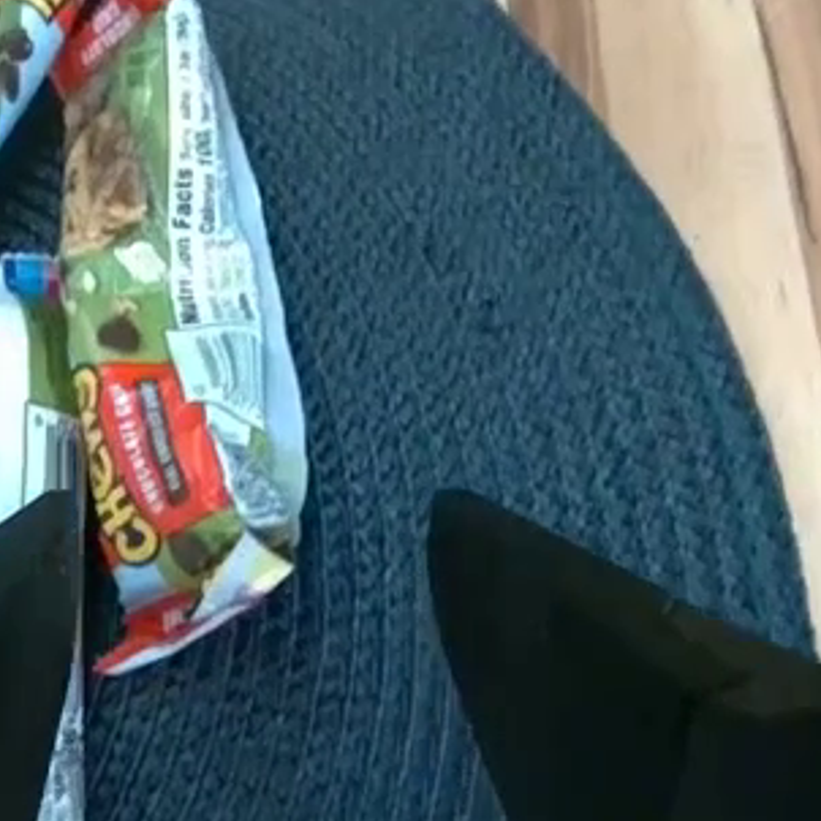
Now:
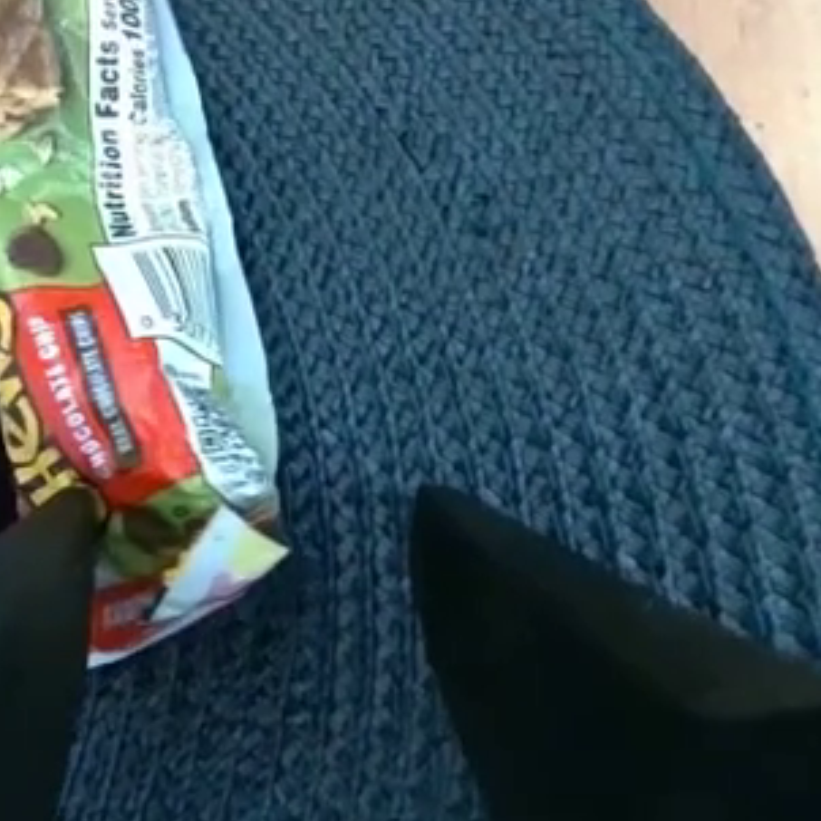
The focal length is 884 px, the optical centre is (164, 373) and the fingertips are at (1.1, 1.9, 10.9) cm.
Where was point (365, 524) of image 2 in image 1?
[385, 558]
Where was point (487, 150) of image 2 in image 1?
[494, 264]
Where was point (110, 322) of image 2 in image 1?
[171, 390]
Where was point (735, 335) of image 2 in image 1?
[679, 425]
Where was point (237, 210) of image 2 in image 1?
[289, 300]
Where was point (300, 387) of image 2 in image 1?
[335, 447]
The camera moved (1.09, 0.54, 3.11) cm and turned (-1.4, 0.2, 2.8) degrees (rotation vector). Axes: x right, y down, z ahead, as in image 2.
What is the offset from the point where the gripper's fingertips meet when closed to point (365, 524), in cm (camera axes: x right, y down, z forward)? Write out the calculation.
Match in image 1: (385, 558)
Lens distortion: small
Corrected for the turn = (385, 558) rotated by (1.4, -0.2, -2.8) degrees = (389, 525)
Shift in x = 389 - 365 = 24 px
Pixels from centre = 389 - 164 = 225 px
Depth = (focal length · move right - pixels from centre · move ahead) / shift = (884 · 1.09 - 225 · 3.11) / 24 = (963.56 - 699.75) / 24 = 263.81 / 24 = 11.0 cm
Right of the camera = (x - centre x) · depth / focal length = (365 - 164) · 11.0 / 884 = 2.5 cm
Down from the camera = (y - centre y) · depth / focal length = (524 - 373) · 11.0 / 884 = 1.9 cm
Offset = (right, down, depth) - fingertips = (2.5, 1.9, 11.0) - (1.1, 1.9, 10.9) = (1.4, 0.0, 0.1) cm
Between the fingers? yes
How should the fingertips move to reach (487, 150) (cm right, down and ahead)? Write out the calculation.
Match in image 1: (494, 264)
Lens distortion: small
Corrected for the turn = (494, 264) rotated by (1.4, -0.2, -2.8) degrees = (485, 226)
Shift in y = 226 - 150 = 76 px
Pixels from centre = 226 - 373 = -147 px
Depth = (focal length · move down - pixels from centre · move ahead) / shift = (884 · 0.54 - (-147) · 3.11) / 76 = (477.36 - (-457.17)) / 76 = 934.53 / 76 = 12.3 cm
Right of the camera = (x - centre x) · depth / focal length = (487 - 164) · 12.3 / 884 = 4.5 cm
Down from the camera = (y - centre y) · depth / focal length = (150 - 373) · 12.3 / 884 = -3.1 cm
Offset = (right, down, depth) - fingertips = (4.5, -3.1, 12.3) - (1.1, 1.9, 10.9) = (3.4, -5.0, 1.4) cm
Between the fingers? no
